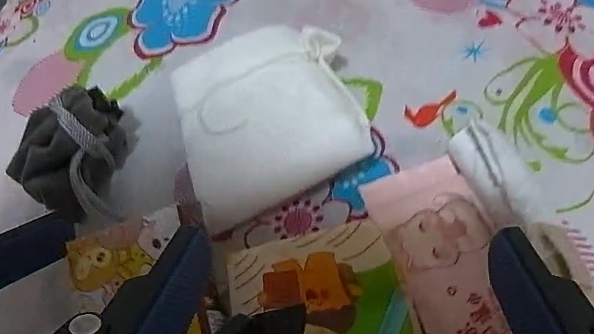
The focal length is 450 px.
the white cloth at (272,124), width
Report lengths in m. Just the number. -> 0.071
